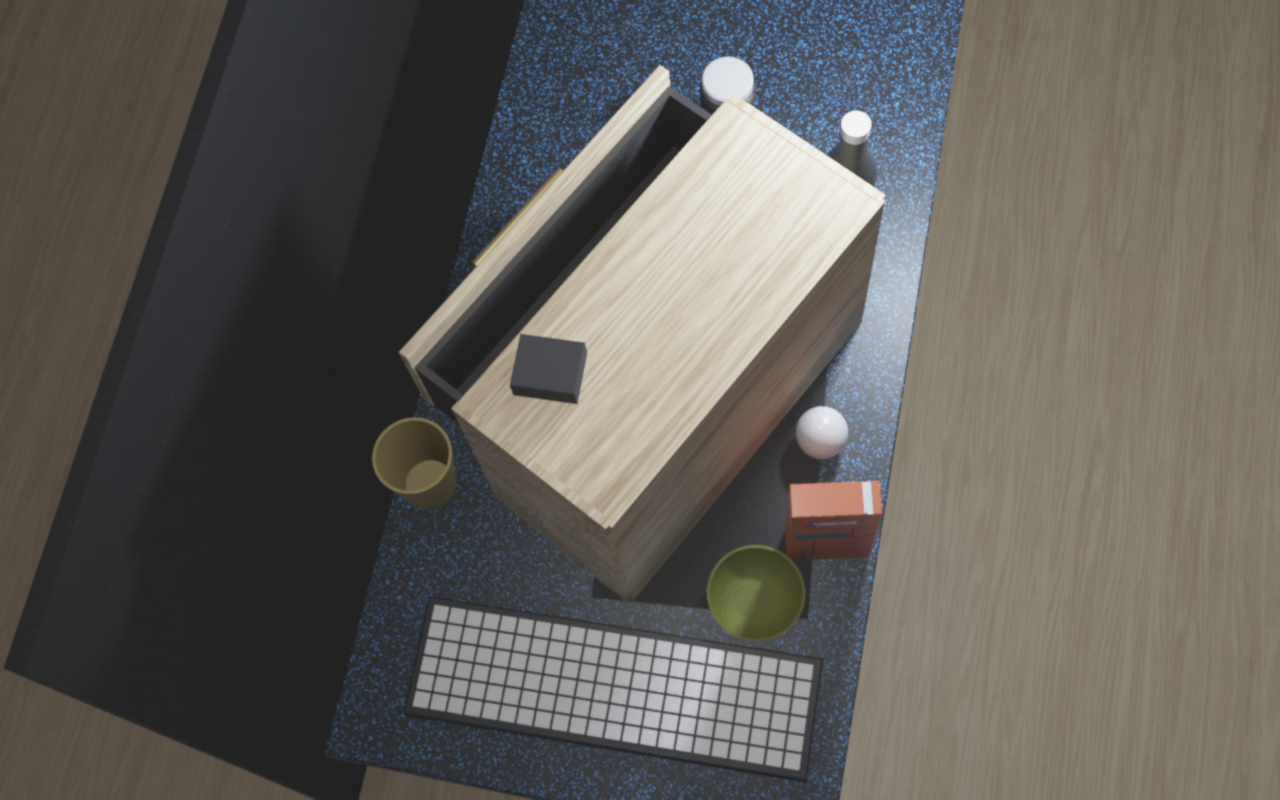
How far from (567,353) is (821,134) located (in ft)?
1.951

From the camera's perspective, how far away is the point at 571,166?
158.8 centimetres

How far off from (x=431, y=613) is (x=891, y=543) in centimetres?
116.0

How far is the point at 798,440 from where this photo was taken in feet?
5.728

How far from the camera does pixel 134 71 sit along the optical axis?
3.095 meters

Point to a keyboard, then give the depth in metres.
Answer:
(616, 688), 1.682 metres

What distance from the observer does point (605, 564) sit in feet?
5.304

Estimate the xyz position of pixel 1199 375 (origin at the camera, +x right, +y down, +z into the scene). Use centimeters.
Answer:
(97.5, -4.3, 275.4)

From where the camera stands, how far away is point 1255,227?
2.843 metres

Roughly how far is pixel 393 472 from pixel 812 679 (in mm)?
510

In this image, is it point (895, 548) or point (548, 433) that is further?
point (895, 548)

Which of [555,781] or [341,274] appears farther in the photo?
[341,274]

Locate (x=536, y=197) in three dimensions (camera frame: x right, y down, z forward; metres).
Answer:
(-0.108, -0.211, 1.648)

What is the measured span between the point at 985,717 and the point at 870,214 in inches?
50.96

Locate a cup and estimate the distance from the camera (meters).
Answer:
(416,462), 1.791 meters

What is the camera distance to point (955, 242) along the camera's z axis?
9.408 ft

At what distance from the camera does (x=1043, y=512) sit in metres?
2.686

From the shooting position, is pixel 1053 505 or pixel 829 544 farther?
pixel 1053 505

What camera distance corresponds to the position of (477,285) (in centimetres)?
155.5
